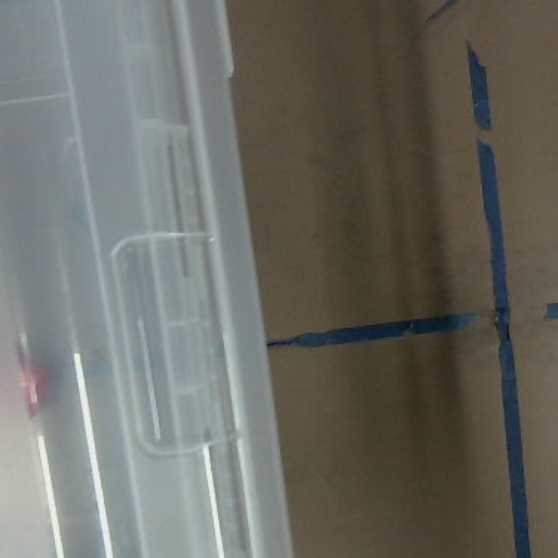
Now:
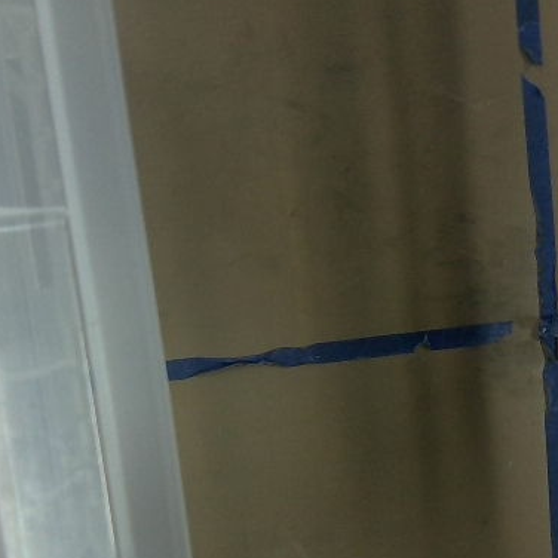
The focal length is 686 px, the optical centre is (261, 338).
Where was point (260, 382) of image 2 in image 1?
[292, 358]
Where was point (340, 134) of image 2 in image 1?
[348, 180]
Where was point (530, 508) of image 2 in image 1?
[492, 450]
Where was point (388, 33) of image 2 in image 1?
[381, 109]
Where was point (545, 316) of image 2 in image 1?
[498, 309]
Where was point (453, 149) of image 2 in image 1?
[429, 189]
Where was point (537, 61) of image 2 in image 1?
[488, 127]
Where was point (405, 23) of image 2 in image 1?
[393, 102]
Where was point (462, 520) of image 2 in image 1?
[442, 459]
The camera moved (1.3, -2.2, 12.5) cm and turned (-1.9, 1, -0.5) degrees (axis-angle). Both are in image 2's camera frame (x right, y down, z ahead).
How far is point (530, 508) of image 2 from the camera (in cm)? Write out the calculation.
In image 1: (492, 450)
Lens distortion: small
With the camera's turn undone = (492, 450) rotated by (1.9, -1, 0.5) degrees = (477, 428)
Parallax in y = 428 - 508 = -80 px
Pixels from centre = 428 - 338 = 90 px
Depth = (focal length * move down - pixels from centre * move ahead) / parallax = (686 * (-2.2) - 90 * 12.5) / (-80) = (-1509.2 - 1125) / (-80) = -2634.2 / (-80) = 32.9 cm
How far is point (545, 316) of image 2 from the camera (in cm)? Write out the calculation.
In image 1: (498, 309)
Lens distortion: small
With the camera's turn undone = (498, 309) rotated by (1.9, -1, 0.5) degrees = (485, 288)
Parallax in x = 485 - 545 = -60 px
Pixels from centre = 485 - 261 = 224 px
Depth = (focal length * move right - pixels from centre * move ahead) / parallax = (686 * 1.3 - 224 * 12.5) / (-60) = (891.8 - 2800) / (-60) = -1908.2 / (-60) = 31.8 cm
